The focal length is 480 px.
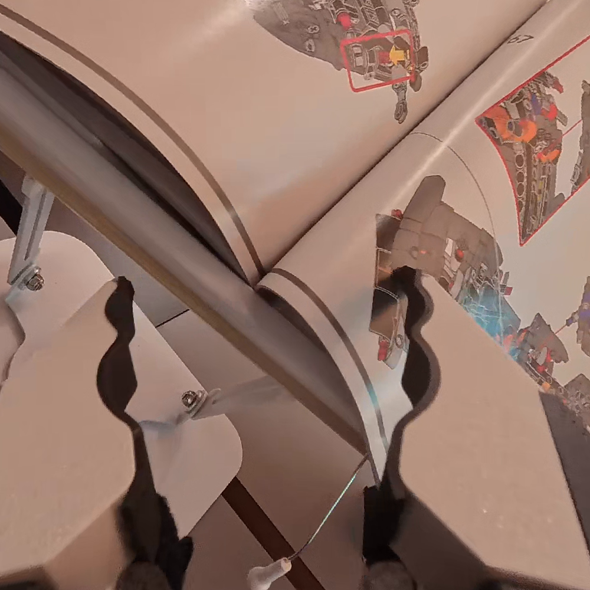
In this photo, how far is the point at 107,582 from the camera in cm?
6.5

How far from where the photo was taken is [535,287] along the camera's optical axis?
0.20 m

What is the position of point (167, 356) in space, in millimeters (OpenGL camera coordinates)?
(-98, -49, -352)

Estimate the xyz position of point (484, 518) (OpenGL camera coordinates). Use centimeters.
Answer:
(2.6, -3.2, -6.6)

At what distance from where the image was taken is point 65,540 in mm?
59

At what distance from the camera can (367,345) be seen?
14.8cm

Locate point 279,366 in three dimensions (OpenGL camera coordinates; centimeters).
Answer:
(-0.6, -2.8, -18.0)

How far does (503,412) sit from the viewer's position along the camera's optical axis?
0.281 ft

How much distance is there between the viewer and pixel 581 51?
0.20 meters

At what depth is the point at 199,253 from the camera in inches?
6.19

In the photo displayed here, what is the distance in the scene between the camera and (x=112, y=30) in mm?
130

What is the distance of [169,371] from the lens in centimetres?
34.5
